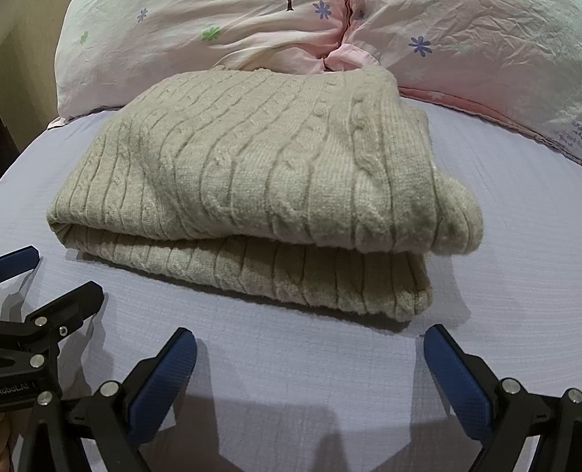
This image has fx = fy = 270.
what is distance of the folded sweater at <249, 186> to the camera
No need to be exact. 9 centimeters
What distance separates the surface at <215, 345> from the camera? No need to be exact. 10 centimeters
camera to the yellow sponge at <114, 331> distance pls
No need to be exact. no yellow sponge in this image
